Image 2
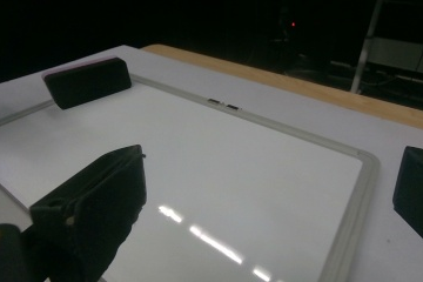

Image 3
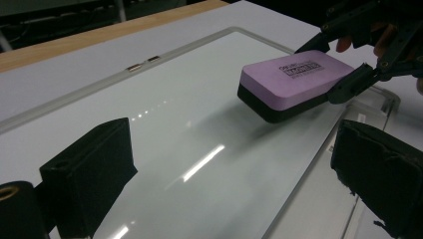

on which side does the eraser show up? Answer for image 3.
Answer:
right
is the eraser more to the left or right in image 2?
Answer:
left
